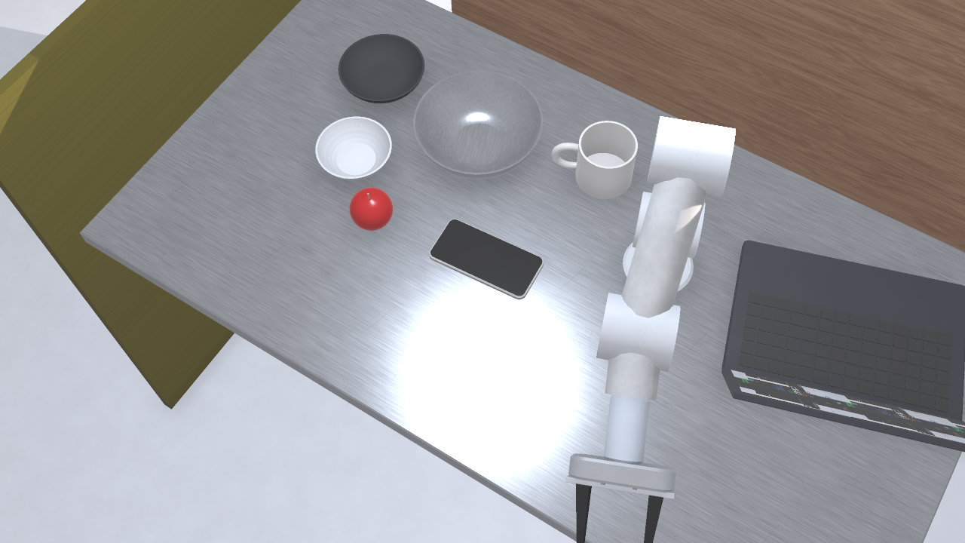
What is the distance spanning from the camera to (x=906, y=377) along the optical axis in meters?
1.331

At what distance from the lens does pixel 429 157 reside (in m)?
1.456

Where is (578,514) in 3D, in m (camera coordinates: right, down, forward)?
(0.103, 0.261, 1.114)

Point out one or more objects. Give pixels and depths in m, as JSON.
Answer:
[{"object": "mug", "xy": [605, 151], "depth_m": 1.519}, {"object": "bowl", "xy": [381, 68], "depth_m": 1.608}]

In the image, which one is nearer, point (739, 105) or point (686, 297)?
point (686, 297)

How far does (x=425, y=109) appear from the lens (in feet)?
4.983

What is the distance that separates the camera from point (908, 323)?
4.489 feet

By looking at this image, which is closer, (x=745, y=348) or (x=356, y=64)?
(x=745, y=348)

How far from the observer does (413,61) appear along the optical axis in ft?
5.242

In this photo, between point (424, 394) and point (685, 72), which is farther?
point (685, 72)

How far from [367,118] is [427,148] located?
4.07 inches

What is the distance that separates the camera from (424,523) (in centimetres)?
207.4

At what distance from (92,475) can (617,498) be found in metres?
1.303

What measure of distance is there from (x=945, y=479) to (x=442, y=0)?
189.9 centimetres

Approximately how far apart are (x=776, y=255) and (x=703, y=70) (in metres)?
0.623

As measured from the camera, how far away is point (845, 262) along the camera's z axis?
4.645 feet

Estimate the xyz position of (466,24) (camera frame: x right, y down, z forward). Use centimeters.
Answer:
(-2.6, -39.3, 165.4)

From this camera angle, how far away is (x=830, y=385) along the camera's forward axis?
1.327 m
